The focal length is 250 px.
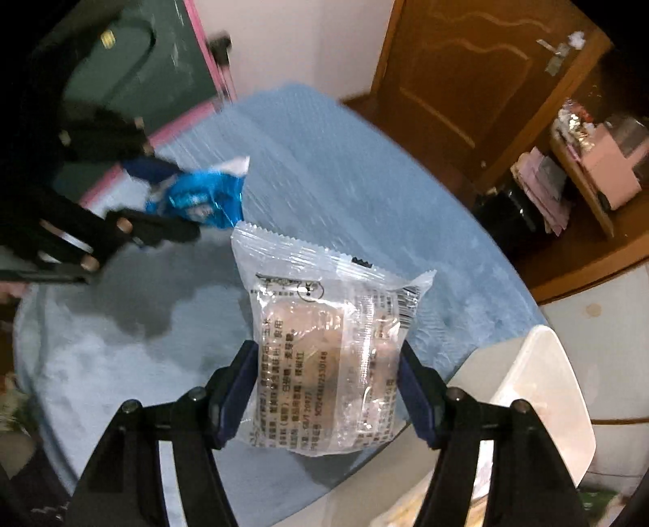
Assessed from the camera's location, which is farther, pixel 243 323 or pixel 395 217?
pixel 395 217

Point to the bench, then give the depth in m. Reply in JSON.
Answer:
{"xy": [345, 170], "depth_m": 0.248}

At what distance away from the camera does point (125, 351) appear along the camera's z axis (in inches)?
6.82

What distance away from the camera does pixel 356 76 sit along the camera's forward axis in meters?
1.033

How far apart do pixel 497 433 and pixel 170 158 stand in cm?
37.0

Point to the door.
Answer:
[467, 73]

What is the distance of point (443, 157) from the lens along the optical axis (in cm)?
118.2

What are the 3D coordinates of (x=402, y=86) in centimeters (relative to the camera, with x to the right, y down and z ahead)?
(43.4, -108.2, 103.0)

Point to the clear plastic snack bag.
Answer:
(325, 345)

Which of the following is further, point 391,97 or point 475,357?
point 391,97

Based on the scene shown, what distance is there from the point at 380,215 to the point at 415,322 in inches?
4.23

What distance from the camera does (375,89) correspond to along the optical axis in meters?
1.181

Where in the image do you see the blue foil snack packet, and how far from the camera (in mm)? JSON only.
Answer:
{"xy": [198, 195], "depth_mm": 110}

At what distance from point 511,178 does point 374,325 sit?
95.3cm

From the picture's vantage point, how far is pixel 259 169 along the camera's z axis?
240 mm

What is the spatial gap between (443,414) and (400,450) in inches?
5.00

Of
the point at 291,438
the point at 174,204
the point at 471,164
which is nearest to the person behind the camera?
the point at 291,438

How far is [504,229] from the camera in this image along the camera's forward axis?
0.745 metres

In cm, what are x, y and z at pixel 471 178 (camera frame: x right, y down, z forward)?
(82.4, -56.4, 114.0)

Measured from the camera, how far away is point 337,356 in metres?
0.097

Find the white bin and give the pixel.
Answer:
(544, 385)

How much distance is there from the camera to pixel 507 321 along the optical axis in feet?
0.702
